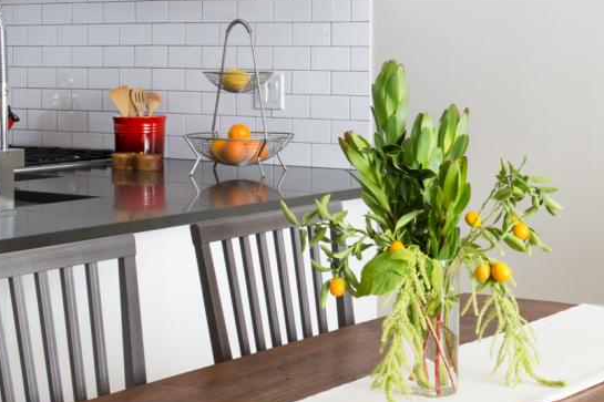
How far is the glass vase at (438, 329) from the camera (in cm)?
207.8
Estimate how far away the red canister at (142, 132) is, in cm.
418.8
